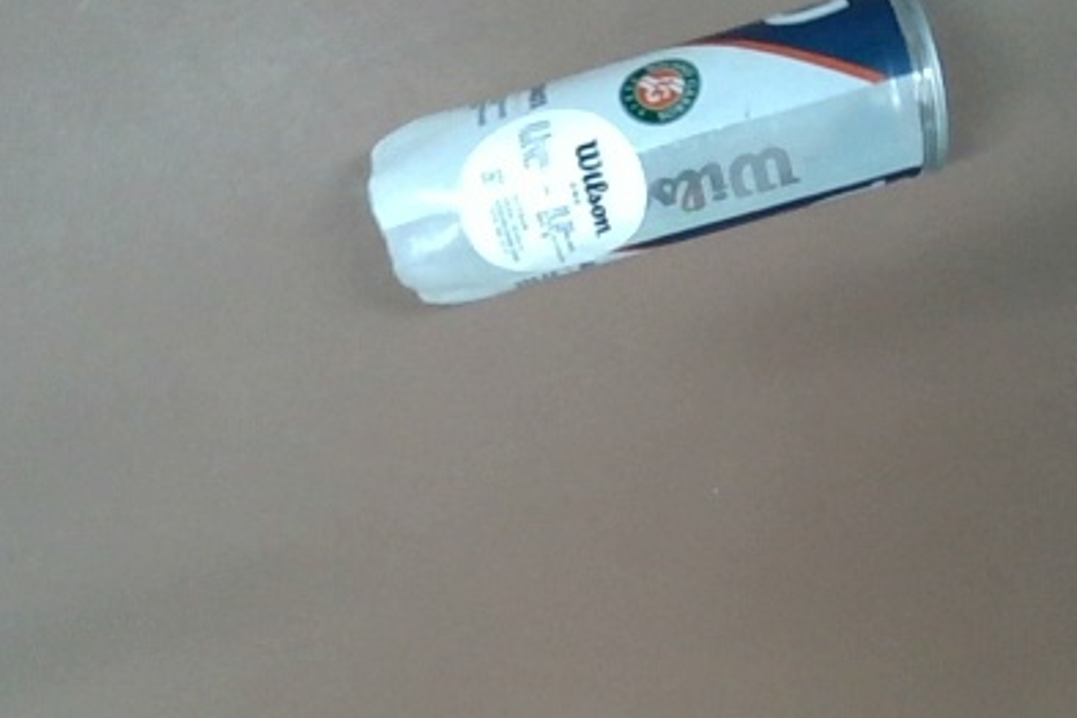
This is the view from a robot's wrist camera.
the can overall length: 21.1 cm.
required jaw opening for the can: 6.9 cm.
